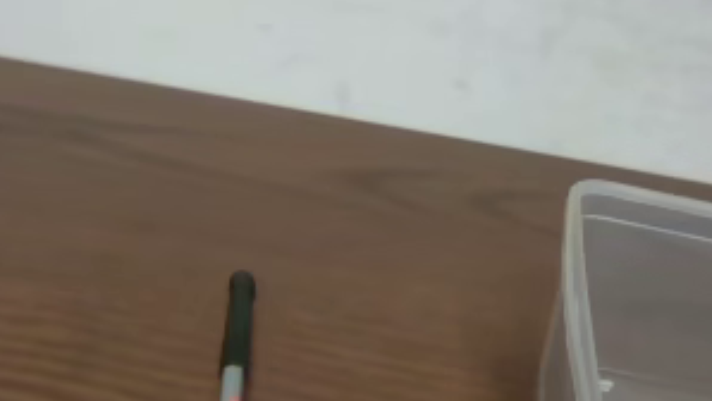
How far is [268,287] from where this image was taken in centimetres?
40.7

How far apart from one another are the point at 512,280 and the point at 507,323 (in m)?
0.04

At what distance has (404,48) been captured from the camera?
575 mm

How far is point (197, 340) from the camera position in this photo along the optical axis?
364 mm

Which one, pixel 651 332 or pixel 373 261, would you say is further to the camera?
pixel 373 261

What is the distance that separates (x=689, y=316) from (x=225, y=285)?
0.753 feet

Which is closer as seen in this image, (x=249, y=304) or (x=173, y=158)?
(x=249, y=304)

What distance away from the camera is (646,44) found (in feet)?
1.80

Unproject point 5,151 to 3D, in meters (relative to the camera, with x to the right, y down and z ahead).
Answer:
(-0.207, -0.028, 0.496)

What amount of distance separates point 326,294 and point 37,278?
13.8 centimetres

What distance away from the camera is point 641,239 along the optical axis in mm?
326

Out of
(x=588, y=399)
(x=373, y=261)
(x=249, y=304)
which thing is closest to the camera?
(x=588, y=399)

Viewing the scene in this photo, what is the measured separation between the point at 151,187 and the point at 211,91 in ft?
0.50

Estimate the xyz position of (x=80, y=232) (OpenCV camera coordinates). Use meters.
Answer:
(-0.144, 0.018, 0.430)

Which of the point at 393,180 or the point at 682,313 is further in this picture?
the point at 393,180

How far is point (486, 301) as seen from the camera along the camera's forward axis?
1.378 feet

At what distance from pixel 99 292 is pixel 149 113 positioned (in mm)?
214

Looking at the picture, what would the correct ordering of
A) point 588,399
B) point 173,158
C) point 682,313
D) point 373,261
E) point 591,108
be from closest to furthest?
point 588,399, point 682,313, point 373,261, point 173,158, point 591,108

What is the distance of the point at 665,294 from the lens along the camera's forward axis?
0.34m

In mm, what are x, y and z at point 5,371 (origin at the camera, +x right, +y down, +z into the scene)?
(-143, 71, 334)

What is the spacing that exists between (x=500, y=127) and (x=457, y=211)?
0.12 m

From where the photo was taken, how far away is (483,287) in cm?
43.2

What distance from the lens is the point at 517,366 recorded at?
375mm
